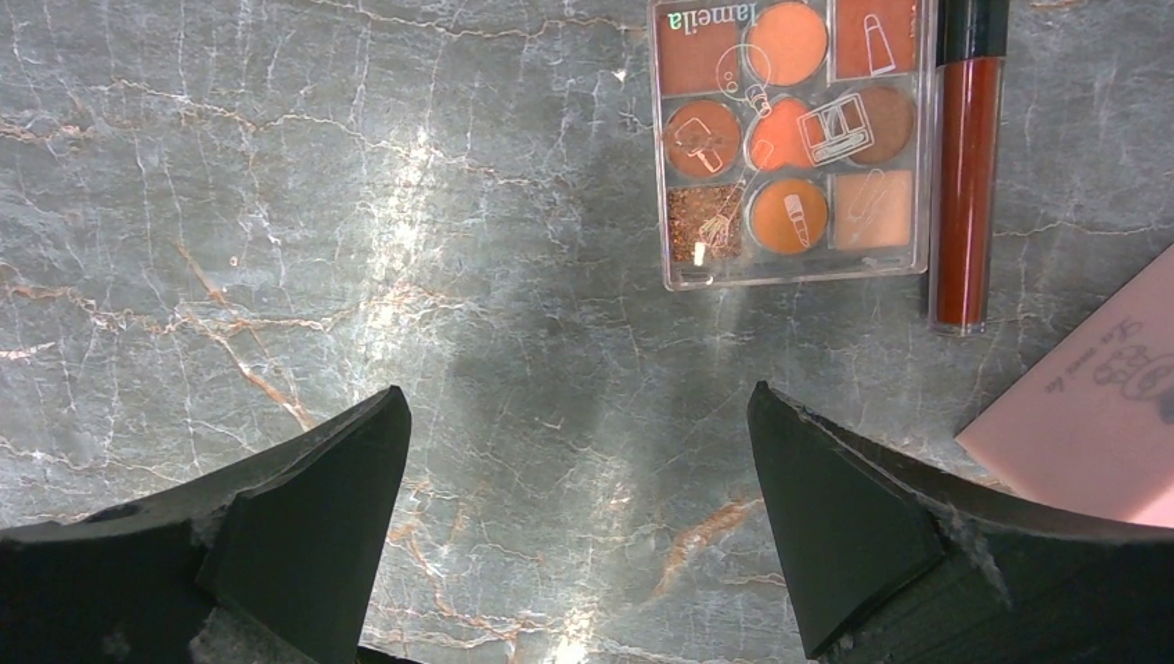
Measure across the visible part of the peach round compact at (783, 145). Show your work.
True size ~ 6.7 cm
Edges: (656, 145), (932, 145)
Size in the image = 932 - 656 = 276 px
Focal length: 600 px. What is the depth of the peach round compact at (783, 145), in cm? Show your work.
Distance = focal length * true size / size in the image = 600 * 6.7 / 276 = 14.6 cm
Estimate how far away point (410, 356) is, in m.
0.173
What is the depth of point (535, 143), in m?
0.157
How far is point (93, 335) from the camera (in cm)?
17.9
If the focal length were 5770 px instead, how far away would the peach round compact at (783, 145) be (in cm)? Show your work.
Distance = focal length * true size / size in the image = 5770 * 6.7 / 276 = 140.1 cm
